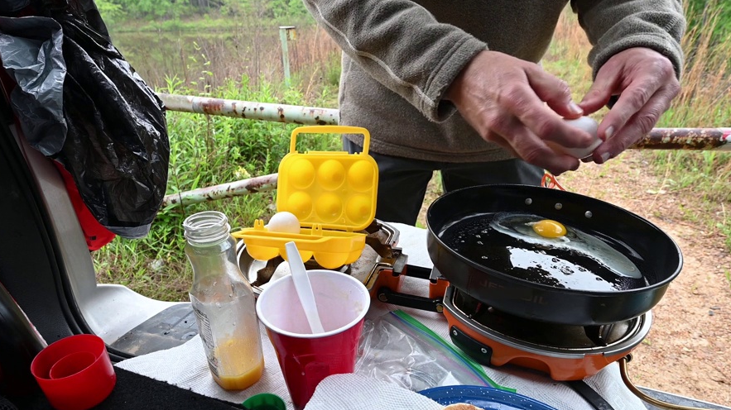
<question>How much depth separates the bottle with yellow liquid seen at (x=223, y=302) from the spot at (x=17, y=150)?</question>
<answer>8.1 centimetres</answer>
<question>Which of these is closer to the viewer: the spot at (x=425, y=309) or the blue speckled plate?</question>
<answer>the blue speckled plate</answer>
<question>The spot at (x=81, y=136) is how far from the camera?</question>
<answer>60.3 centimetres</answer>
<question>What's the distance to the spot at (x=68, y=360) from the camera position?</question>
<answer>46.8 centimetres</answer>
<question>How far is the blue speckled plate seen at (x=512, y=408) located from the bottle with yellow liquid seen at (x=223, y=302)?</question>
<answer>27.2 centimetres</answer>
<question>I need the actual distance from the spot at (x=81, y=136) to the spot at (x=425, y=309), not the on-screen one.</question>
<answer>43.8 centimetres</answer>
